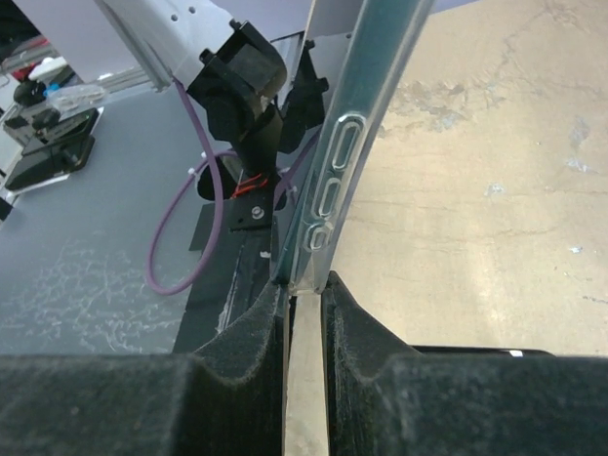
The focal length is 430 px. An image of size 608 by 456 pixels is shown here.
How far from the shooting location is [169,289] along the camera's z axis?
0.421 meters

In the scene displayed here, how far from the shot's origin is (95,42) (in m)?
0.904

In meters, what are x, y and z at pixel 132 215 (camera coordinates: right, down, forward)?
(-0.219, -0.016, 0.543)

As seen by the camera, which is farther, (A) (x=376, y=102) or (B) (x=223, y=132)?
(B) (x=223, y=132)

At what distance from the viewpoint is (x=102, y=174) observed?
636 millimetres

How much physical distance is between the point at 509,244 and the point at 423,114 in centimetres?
19.3

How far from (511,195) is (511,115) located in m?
0.104

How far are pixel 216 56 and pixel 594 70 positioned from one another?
1.203 feet

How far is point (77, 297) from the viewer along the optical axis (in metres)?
0.484

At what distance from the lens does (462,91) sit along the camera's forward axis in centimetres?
46.6

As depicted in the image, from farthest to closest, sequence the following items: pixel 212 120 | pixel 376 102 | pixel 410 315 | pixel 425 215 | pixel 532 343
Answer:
pixel 212 120 > pixel 425 215 > pixel 410 315 > pixel 532 343 > pixel 376 102

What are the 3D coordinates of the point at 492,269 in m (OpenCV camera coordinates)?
(0.147, 0.032, 0.327)

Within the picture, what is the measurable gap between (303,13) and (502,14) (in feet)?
0.945

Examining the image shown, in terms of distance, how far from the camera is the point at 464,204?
374mm

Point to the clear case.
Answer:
(348, 149)

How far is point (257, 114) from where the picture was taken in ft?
1.304

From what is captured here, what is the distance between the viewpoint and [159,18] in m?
0.358

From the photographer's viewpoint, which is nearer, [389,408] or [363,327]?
[389,408]
